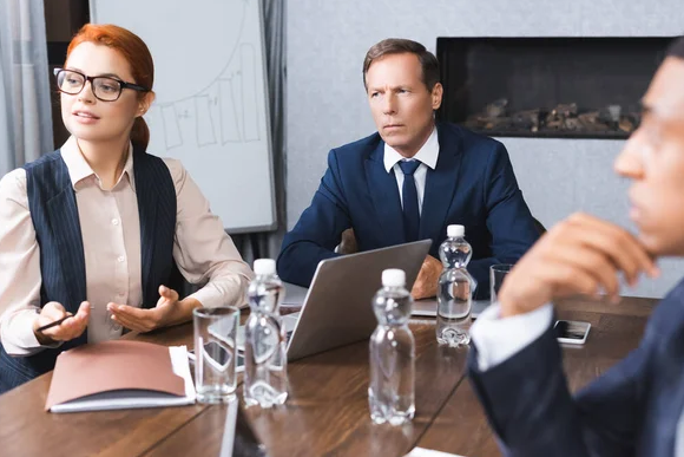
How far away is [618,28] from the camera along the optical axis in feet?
12.4

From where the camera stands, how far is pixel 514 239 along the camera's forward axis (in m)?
2.26

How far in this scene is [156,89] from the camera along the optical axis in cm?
368

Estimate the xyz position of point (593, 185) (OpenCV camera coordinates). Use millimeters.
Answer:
(1054, -178, 3903)

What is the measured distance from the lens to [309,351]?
1.53 metres

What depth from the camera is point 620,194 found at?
3847mm

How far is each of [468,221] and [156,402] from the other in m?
1.26

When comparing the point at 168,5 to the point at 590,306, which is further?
the point at 168,5

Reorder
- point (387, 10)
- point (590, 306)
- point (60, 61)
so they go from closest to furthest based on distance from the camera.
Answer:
1. point (590, 306)
2. point (60, 61)
3. point (387, 10)

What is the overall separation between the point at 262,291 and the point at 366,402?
21cm

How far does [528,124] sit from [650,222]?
11.1ft

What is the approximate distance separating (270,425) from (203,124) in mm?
2735

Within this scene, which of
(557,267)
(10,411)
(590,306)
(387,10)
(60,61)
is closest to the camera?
(557,267)

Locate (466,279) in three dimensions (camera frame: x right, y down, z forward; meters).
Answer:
(0.22, 0.09, 1.67)

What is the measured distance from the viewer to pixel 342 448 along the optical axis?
1.15 meters

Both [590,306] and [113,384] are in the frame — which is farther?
[590,306]

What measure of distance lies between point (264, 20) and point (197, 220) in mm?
2274

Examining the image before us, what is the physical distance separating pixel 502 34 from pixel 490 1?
15cm

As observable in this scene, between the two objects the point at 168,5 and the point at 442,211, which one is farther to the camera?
the point at 168,5

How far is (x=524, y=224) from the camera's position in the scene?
228 centimetres

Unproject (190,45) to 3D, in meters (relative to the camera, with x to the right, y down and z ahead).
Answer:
(-0.61, -0.73, 3.73)

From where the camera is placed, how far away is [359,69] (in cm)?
409

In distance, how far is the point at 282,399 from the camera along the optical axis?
1.31 metres
